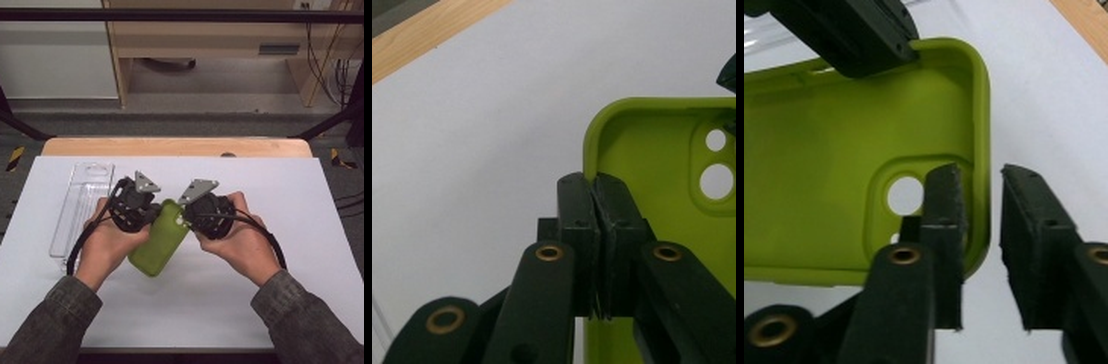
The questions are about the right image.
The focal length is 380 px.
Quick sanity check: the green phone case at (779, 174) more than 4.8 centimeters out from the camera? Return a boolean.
True
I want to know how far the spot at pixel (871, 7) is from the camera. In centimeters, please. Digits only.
10.5
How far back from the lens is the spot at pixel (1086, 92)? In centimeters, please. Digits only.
32.9
